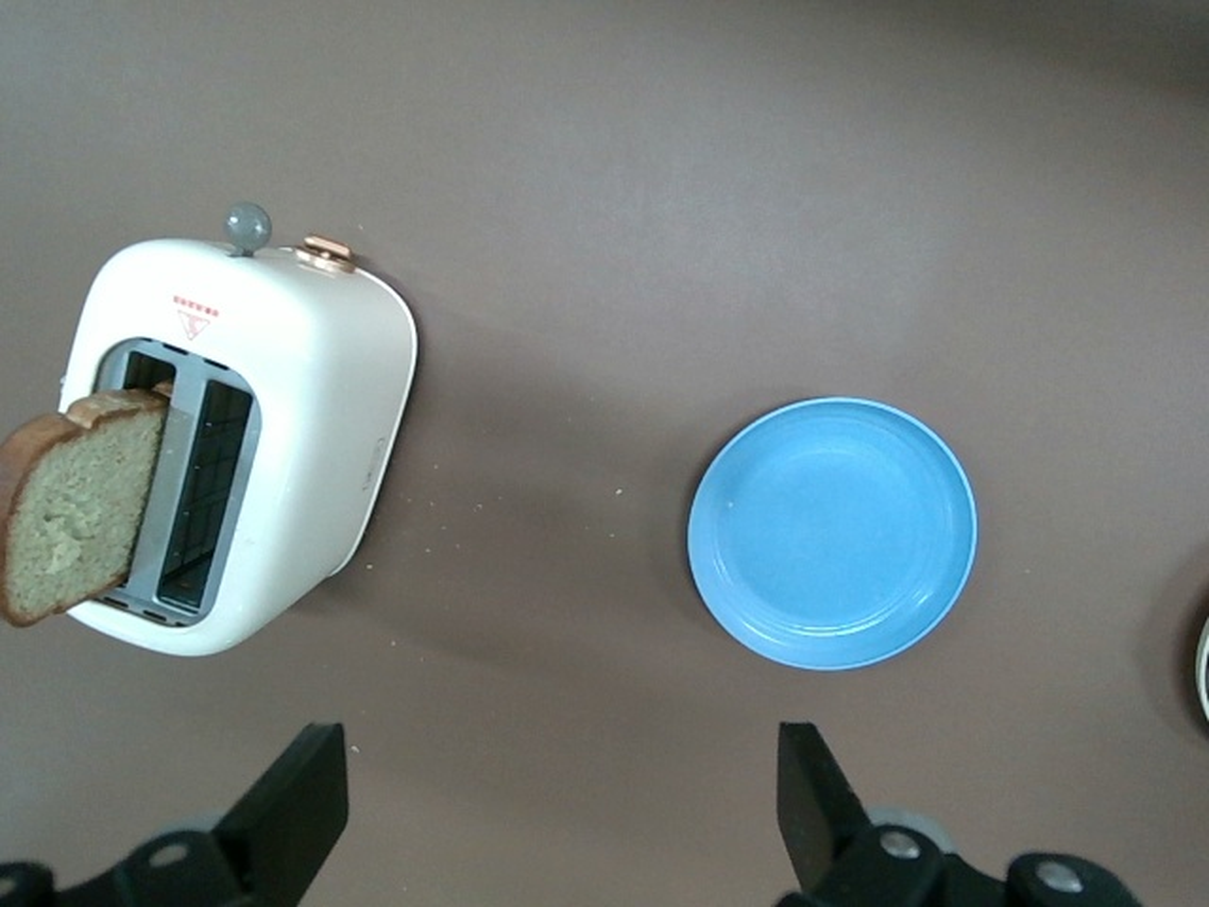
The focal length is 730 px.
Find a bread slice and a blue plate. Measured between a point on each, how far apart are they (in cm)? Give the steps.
Bread slice: pixel (78, 467), depth: about 33.4 cm
Blue plate: pixel (834, 520), depth: about 52.8 cm
Gap in the image plane: about 40.8 cm
Depth gap = 52.8 - 33.4 = 19.4 cm
Straight-line distance = sqrt(gap in the image plane^2 + depth gap^2) = sqrt(40.8^2 + 19.4^2) = 45.2 cm
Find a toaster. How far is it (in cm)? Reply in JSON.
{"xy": [278, 350], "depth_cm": 36.4}
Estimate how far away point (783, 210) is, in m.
0.492
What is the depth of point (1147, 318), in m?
0.494
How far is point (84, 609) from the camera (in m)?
0.391
